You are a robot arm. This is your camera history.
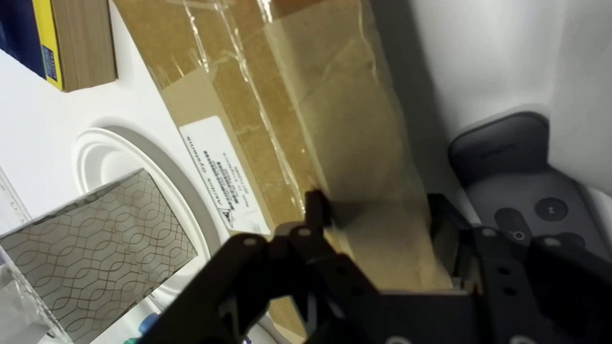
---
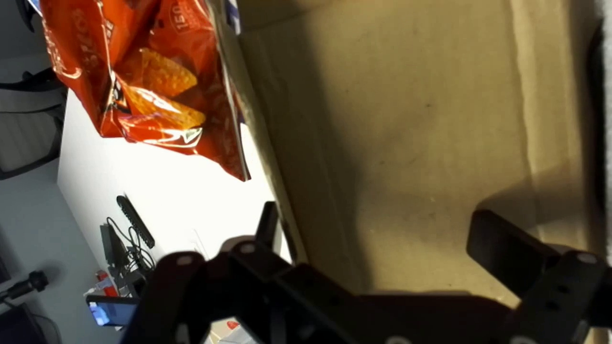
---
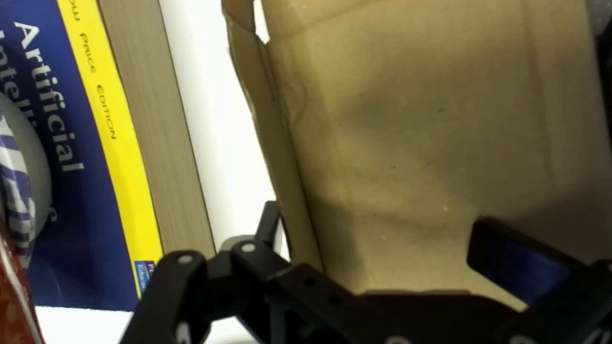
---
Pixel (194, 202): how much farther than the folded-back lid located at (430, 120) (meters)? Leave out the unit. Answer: 0.068
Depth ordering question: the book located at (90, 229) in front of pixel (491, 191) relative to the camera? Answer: no
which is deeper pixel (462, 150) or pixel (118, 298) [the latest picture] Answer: pixel (118, 298)
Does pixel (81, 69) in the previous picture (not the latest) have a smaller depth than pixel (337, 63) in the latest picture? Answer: no
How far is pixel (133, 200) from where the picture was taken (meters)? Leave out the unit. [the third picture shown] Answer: 0.191
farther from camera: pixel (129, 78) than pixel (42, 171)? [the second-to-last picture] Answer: no
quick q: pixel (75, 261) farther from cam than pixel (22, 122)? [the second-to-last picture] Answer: yes
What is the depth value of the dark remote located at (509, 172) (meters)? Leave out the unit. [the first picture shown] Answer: 0.171
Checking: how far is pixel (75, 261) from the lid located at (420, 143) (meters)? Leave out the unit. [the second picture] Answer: 3.343
